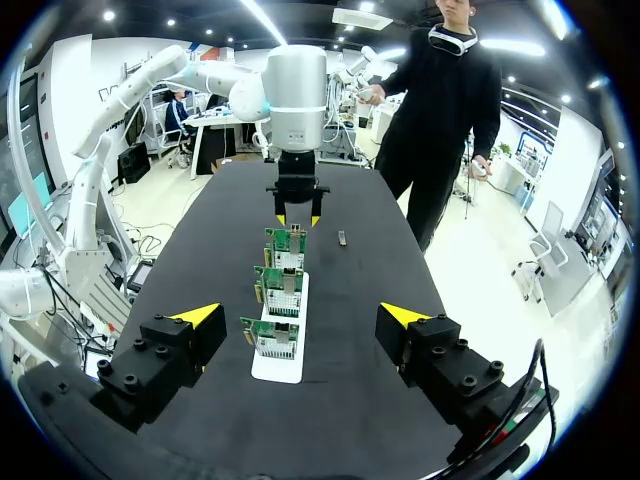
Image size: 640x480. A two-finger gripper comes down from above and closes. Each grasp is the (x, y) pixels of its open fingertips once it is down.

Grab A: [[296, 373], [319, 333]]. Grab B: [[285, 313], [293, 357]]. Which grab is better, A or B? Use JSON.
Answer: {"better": "B", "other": "misses"}

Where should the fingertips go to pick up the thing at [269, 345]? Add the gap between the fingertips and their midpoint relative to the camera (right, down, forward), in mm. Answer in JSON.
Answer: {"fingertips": [[239, 324], [306, 337]], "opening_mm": 82, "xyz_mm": [-43, 114, 226]}

